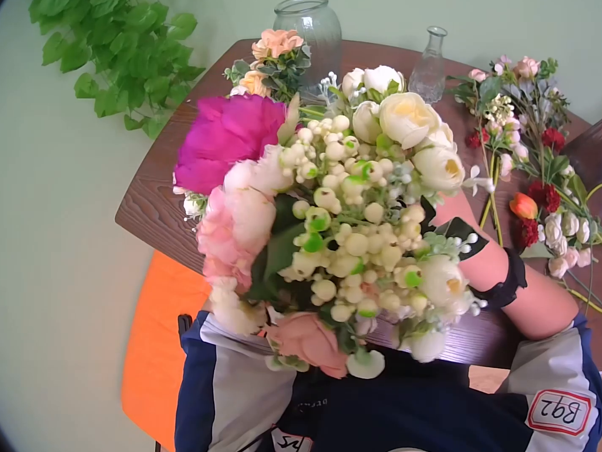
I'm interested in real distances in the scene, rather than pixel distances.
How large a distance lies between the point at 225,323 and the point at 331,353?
0.219ft

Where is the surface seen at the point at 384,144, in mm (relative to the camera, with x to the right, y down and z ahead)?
(48, -48, 140)

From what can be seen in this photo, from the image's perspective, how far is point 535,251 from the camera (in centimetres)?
25.1

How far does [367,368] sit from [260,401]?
16.6 centimetres

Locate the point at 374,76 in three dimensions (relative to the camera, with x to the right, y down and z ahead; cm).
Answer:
(4.5, -9.6, 14.1)

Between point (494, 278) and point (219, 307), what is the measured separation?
0.241 m

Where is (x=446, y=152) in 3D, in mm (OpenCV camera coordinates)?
(69, -35, 106)

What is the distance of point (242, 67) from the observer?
0.306 meters

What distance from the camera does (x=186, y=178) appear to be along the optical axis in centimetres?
18.6

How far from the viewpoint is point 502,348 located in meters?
0.246

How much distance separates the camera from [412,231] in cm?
12.1

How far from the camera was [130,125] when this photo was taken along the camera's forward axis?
0.512 m

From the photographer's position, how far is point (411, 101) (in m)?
0.118

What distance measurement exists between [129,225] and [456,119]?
67.1cm

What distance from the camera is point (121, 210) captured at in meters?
0.474

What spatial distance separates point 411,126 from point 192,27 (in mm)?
668

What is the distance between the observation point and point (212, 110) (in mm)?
167
